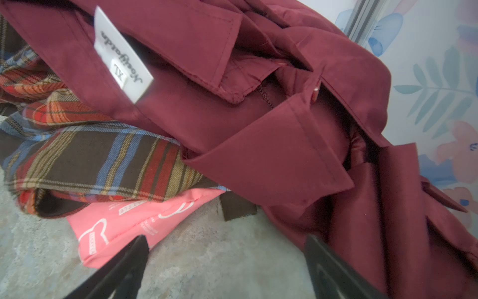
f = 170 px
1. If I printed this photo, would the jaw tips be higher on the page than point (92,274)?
yes
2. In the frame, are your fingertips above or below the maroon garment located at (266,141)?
below
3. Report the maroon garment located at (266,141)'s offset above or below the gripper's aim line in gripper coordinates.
up: 5.4 cm
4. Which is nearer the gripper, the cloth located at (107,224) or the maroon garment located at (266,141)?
the maroon garment
